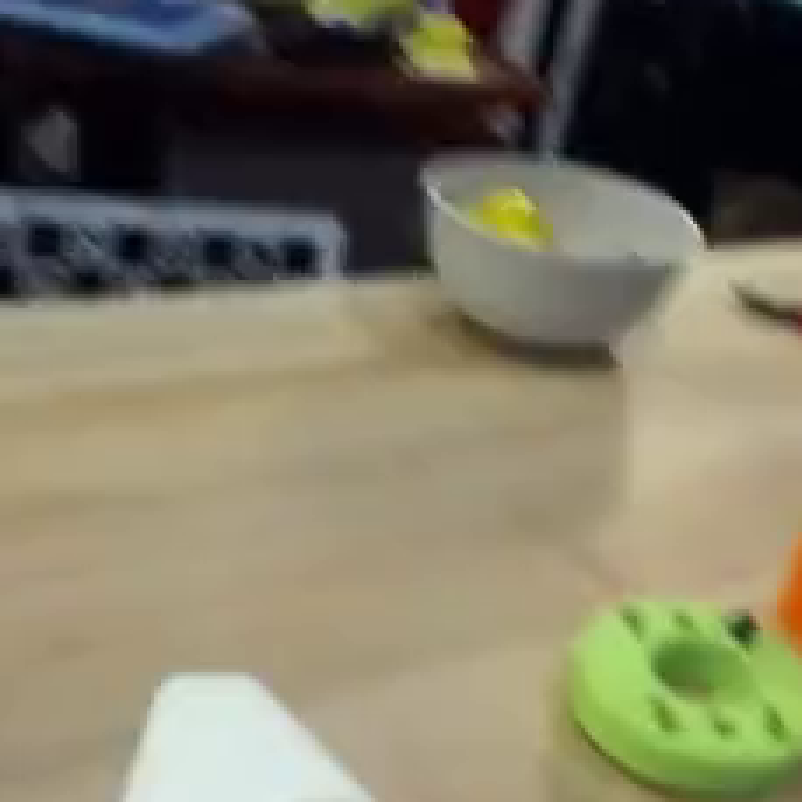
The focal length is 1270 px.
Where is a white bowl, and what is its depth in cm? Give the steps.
Location: (562, 295)
Edge pixels: (429, 233), (674, 274)
Apparent size = √((674 - 429)² + (274 - 233)²) = 248 px
True size ≈ 12.8 cm
Distance = focal length × true size / apparent size = 1270 × 12.8 / 248 = 65.5 cm
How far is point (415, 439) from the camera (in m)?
0.587
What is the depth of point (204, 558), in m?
0.482
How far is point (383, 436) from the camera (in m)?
0.586
